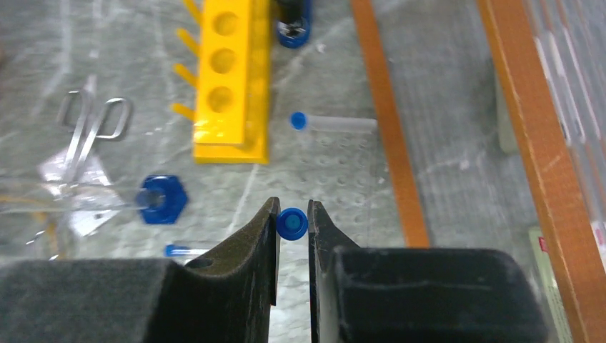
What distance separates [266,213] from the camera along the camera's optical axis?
12.6 cm

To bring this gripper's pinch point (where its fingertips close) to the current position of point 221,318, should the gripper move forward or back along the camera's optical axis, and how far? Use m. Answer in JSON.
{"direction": "back", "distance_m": 0.095}

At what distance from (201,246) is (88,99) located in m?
0.211

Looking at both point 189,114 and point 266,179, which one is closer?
point 189,114

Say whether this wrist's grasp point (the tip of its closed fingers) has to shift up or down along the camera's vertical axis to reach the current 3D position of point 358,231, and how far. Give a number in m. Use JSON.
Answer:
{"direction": "down", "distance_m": 0.043}

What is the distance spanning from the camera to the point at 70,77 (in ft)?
1.147

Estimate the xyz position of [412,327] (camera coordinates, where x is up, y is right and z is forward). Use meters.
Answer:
(-0.015, 0.010, 0.030)

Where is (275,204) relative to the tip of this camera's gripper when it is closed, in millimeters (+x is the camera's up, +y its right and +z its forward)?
(3, -9, -6)

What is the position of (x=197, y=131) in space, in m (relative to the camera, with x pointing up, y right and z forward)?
(0.029, -0.086, 0.239)

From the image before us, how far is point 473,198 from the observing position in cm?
31.0

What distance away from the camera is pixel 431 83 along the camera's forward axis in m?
0.325

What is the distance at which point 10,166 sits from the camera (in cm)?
34.1

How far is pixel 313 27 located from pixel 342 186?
17.8 centimetres

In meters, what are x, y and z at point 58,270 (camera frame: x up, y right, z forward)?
(-0.011, -0.027, 0.034)

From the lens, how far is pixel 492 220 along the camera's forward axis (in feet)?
1.004

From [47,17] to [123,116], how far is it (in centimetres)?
15.8

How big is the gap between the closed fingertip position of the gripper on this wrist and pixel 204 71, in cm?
15.6

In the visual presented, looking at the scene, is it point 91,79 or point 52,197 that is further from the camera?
point 91,79

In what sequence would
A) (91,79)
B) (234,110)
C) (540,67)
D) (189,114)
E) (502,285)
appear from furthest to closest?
(91,79)
(189,114)
(234,110)
(540,67)
(502,285)

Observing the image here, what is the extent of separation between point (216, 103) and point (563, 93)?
0.304 meters

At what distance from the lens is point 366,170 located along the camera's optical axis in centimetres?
31.9

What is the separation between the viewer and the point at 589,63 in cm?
30.3

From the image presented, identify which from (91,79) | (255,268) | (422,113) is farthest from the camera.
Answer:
(91,79)

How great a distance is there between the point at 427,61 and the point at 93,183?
0.381 metres

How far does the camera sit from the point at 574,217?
0.505 feet

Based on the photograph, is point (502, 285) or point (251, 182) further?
point (251, 182)

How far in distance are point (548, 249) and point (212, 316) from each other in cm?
17.8
